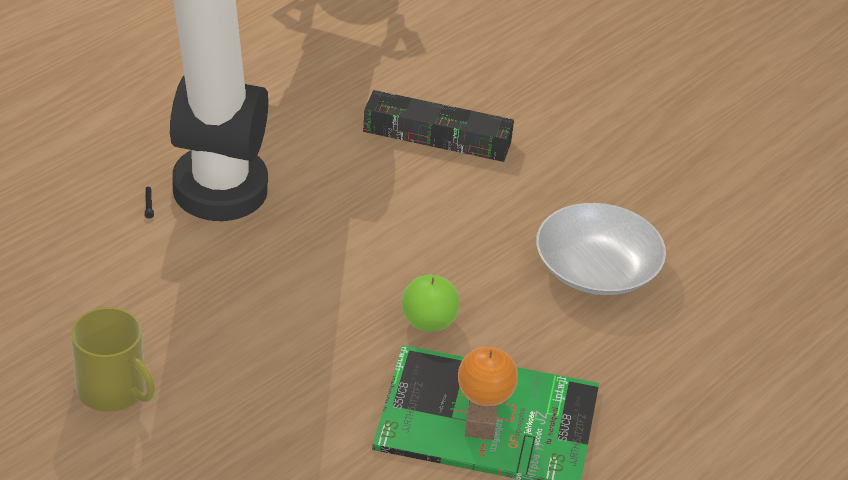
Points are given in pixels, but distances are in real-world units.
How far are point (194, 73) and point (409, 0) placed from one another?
0.64m

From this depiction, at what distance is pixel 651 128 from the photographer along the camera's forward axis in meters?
2.65

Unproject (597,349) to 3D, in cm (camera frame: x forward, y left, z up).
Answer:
(231.6, -21.5, -13.6)

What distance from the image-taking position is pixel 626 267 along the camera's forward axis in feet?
7.95

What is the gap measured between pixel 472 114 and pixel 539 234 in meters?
0.25

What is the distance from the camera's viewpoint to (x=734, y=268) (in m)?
2.44

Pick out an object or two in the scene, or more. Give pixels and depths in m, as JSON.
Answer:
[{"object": "box", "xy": [438, 125], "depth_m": 2.557}, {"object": "book", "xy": [524, 422], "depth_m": 2.205}]

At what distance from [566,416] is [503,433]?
0.08 m

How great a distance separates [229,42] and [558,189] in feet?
1.77

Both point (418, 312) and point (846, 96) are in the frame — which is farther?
point (846, 96)

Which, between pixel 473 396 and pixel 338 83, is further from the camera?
pixel 338 83

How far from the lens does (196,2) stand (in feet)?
7.08

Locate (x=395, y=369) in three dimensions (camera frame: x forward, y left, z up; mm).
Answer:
(2254, 34, -156)

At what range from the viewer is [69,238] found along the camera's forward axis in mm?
2400

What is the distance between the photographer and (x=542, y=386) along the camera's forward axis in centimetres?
225.0

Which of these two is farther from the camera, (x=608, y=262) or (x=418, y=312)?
(x=608, y=262)

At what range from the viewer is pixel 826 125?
8.793 feet

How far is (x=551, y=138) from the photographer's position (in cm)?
261.6
